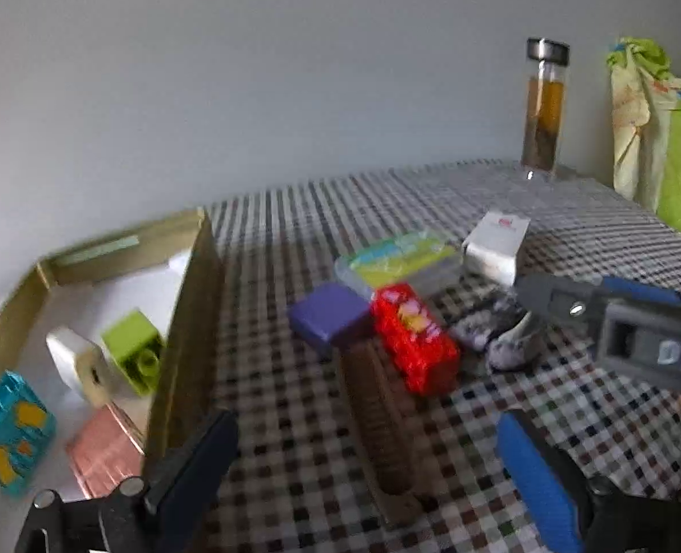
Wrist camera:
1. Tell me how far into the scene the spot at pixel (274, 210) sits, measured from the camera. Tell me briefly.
The spot at pixel (274, 210) has a depth from the camera of 38.5 cm.
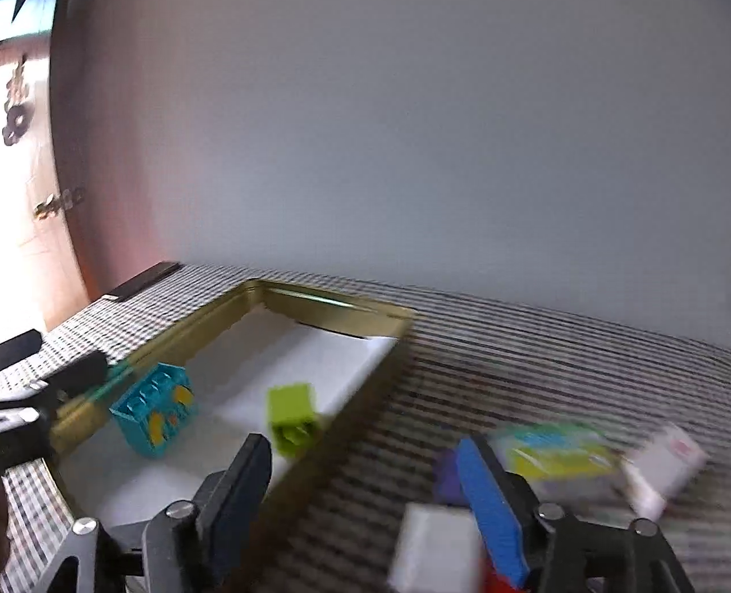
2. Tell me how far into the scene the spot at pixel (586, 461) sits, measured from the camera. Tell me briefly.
The spot at pixel (586, 461) has a depth from the camera of 16.9 cm.
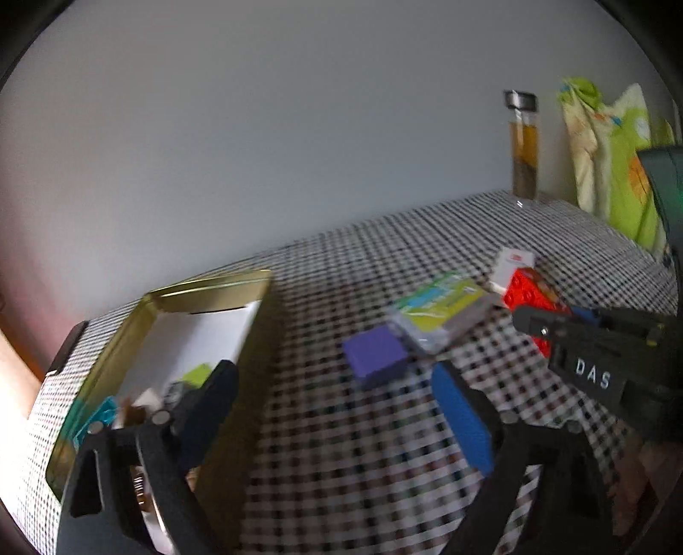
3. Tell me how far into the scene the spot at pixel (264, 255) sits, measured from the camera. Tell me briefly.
The spot at pixel (264, 255) has a depth from the camera of 43.4 cm.
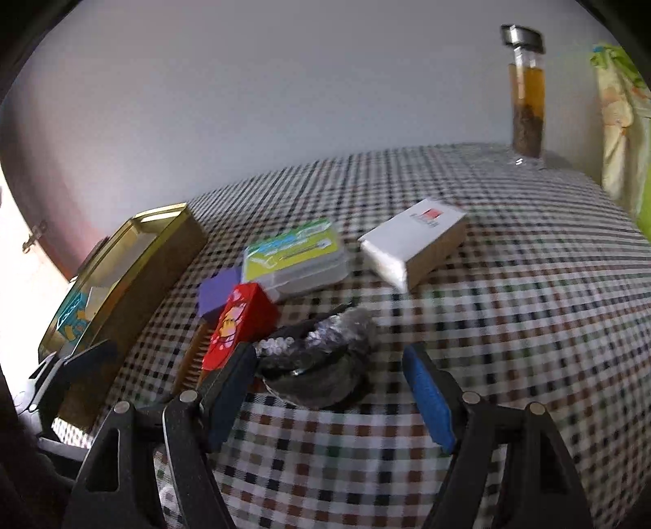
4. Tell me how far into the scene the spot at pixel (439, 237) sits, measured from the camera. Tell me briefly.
The spot at pixel (439, 237) has a depth from the camera of 15.3 cm.
